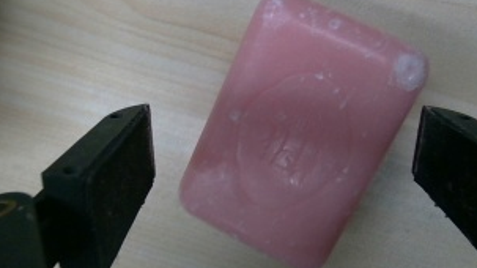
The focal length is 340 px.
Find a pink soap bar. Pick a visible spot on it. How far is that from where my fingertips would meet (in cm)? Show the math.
Where the fingertips would meet: pixel (280, 122), depth ≈ 11.2 cm
Pink soap bar: pixel (323, 82), depth ≈ 9.7 cm
Ahead = object depth - fingertip depth = 9.7 - 11.2 = -1.5 cm
Right of the fingertips ≈ 1.1 cm
Down from the fingertips ≈ -1.2 cm
Total distance = √(ahead² + right² + down²) = √((-1.5)² + 1.1² + (-1.2)²) = 2.2 cm
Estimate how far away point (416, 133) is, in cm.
12.3
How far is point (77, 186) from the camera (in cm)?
6.2
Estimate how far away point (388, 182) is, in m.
0.127
